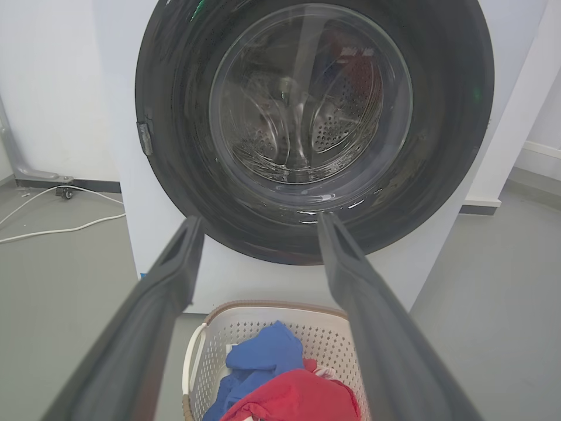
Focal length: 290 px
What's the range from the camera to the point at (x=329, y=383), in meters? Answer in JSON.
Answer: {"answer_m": 0.477}
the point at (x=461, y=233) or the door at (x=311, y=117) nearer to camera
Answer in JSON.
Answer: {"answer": "door at (x=311, y=117)"}
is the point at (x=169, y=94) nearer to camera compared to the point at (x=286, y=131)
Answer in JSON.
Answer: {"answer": true}
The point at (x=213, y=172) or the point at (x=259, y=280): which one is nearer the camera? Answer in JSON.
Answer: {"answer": "point at (x=213, y=172)"}
